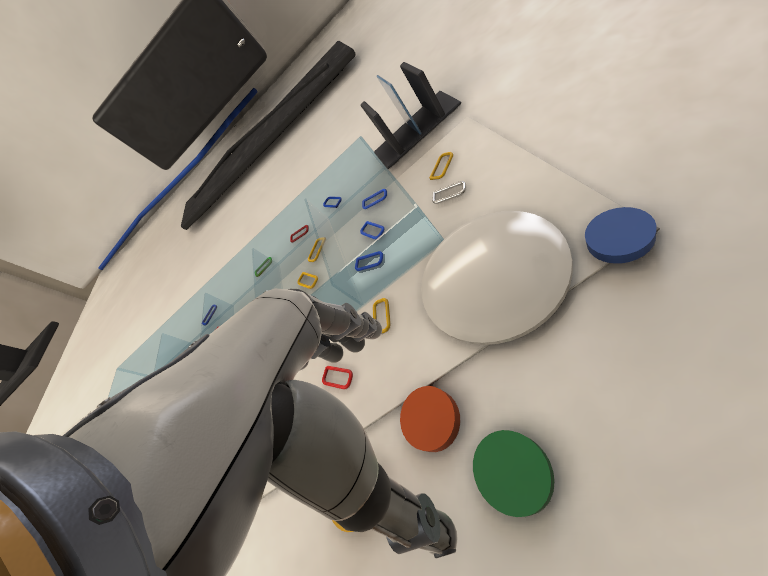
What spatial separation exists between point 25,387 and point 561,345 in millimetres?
2557

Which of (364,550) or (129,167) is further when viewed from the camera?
(129,167)

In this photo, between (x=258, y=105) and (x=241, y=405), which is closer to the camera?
(x=241, y=405)

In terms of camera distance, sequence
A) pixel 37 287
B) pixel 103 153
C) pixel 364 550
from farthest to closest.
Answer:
pixel 37 287 > pixel 103 153 > pixel 364 550

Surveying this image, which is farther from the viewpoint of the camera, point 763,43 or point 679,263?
point 763,43

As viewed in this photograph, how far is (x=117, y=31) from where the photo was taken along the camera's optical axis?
2.865 ft

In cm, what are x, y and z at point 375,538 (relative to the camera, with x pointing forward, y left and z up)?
(22.2, 0.6, -17.4)

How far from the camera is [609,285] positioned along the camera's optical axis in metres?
0.211

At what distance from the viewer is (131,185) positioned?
3.691 feet

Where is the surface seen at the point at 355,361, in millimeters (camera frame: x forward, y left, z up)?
(302, 27, -69)

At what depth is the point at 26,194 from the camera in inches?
41.19

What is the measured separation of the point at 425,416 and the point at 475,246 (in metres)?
0.144

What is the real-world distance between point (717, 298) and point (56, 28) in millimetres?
1408

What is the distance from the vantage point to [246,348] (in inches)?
3.69

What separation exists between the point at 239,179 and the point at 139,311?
0.399m

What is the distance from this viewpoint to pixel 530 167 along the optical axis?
0.289m

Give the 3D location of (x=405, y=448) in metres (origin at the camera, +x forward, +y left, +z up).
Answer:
(0.239, -0.016, -0.120)

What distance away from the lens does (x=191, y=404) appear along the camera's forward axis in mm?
70

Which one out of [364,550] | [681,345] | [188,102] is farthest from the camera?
[188,102]

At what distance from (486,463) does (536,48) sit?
1.419 ft

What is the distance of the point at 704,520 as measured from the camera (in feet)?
0.474

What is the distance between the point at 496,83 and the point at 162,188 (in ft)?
4.033

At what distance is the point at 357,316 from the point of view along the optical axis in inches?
7.37
